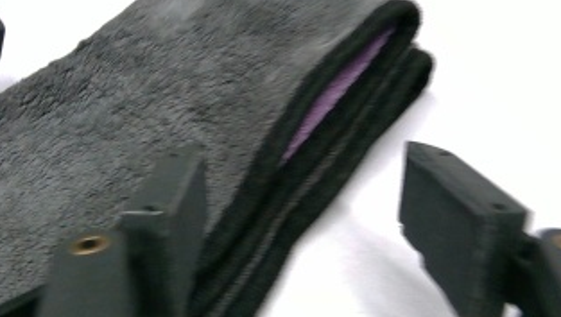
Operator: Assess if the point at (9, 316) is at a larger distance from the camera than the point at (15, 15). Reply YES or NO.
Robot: NO
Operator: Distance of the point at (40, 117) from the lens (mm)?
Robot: Approximately 169 millimeters
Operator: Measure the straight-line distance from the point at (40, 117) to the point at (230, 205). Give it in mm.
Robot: Approximately 106 millimeters
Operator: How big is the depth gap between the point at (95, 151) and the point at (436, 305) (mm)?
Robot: Approximately 34 millimeters
